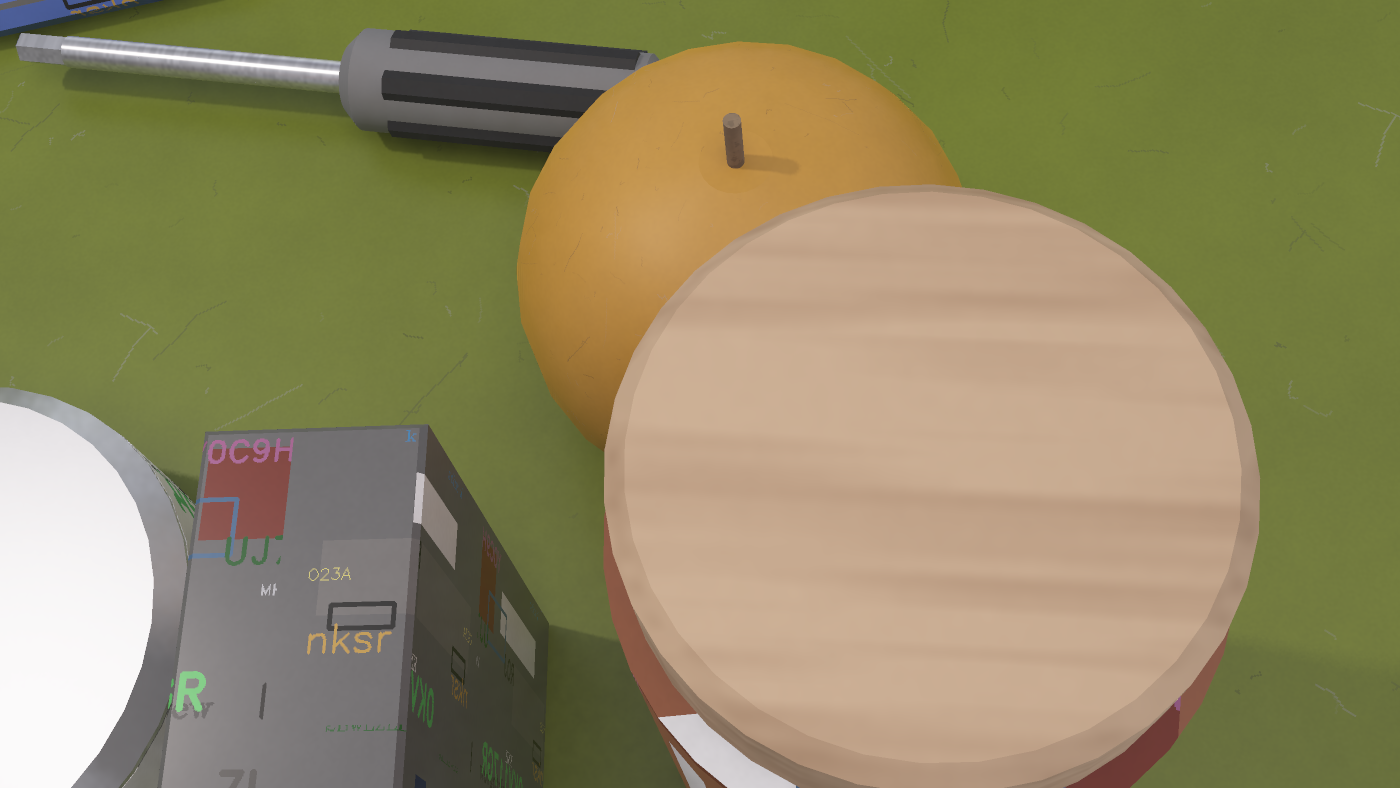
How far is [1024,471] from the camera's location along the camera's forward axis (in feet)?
0.420

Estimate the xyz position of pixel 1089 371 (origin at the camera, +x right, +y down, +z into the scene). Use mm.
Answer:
(33, -2, 131)

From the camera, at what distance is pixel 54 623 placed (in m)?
0.232

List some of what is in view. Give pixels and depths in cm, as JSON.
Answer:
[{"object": "screwdriver", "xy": [397, 79], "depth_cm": 28.7}]

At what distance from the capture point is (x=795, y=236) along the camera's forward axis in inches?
5.46

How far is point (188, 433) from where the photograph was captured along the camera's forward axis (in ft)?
0.928

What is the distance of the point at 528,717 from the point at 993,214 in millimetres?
133

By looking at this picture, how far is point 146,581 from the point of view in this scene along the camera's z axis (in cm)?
23.4

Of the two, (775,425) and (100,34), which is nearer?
(775,425)

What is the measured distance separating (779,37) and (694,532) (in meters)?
0.200

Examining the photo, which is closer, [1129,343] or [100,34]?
[1129,343]

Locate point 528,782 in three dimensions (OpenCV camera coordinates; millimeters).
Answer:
(-27, 60, 238)

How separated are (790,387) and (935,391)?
1.2cm

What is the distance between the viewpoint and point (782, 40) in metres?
0.309

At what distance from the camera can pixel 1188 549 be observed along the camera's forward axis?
4.90 inches

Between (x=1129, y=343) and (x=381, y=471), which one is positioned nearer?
(x=1129, y=343)

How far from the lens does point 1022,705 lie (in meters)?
0.120

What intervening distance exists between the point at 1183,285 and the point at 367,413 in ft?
0.495
